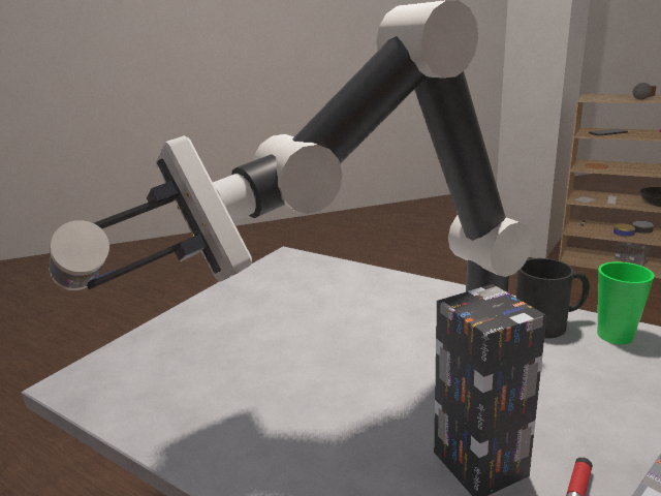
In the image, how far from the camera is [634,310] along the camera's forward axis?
2.485 ft

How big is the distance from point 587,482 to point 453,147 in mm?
391

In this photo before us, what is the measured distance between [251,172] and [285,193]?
4.3cm

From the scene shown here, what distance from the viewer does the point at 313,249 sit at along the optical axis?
2.88 metres

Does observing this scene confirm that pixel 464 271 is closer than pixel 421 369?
No

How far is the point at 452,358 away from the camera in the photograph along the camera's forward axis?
0.53m

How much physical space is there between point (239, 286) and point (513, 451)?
63.7 cm

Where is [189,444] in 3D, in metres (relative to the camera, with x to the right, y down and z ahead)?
(-0.173, 0.241, 0.648)

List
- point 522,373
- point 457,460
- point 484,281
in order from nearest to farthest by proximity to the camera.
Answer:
1. point 522,373
2. point 457,460
3. point 484,281

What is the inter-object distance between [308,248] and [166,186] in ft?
7.77

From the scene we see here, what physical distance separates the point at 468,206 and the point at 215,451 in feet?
1.44

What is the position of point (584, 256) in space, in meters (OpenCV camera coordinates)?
(1.229, 0.043, 2.565)

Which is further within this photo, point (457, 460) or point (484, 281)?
point (484, 281)

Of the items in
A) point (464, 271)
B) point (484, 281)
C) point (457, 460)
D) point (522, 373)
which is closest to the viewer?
point (522, 373)

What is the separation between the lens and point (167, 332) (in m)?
0.90

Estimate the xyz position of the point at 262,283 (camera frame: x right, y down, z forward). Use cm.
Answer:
(-13.5, 7.1, 105.3)

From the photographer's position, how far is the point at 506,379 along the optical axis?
50.2cm

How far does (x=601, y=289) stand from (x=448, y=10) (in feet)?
1.54

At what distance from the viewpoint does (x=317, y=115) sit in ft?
1.96

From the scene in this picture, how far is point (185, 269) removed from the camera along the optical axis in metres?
2.74

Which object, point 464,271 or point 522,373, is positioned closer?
point 522,373

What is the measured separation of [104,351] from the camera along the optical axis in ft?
2.81

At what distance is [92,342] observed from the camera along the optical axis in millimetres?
2120
